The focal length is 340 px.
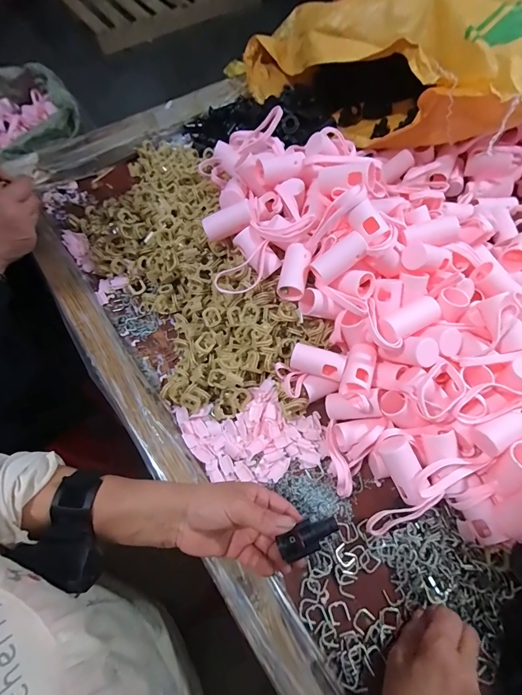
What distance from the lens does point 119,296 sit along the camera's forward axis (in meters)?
0.491

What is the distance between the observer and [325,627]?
0.324m

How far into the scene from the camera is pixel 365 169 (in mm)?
384

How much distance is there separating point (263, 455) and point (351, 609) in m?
0.167

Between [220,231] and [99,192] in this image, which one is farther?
[99,192]

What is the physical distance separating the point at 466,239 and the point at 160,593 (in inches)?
25.04

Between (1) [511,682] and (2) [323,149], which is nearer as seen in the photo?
(1) [511,682]

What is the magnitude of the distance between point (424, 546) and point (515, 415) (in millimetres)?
161

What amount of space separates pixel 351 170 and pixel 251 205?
0.125 m

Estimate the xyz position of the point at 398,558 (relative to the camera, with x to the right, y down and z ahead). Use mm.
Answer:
(140, 215, 347)

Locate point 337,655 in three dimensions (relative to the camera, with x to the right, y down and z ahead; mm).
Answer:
(70, 283, 314)

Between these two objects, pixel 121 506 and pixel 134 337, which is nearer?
pixel 121 506

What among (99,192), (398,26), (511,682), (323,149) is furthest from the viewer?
(99,192)

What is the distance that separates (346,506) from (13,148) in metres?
0.866

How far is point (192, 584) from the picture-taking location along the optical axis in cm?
49.7

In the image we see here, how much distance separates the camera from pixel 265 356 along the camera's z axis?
1.327ft

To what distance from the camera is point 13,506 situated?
0.947 ft

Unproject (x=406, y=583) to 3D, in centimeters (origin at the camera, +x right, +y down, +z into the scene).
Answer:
(14.5, 23.5, 33.9)

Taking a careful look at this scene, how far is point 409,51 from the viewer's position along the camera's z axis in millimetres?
467

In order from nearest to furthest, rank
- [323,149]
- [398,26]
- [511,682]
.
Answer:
[511,682]
[323,149]
[398,26]

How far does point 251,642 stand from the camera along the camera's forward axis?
0.307 metres

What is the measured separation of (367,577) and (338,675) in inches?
3.27

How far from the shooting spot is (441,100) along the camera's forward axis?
0.462m
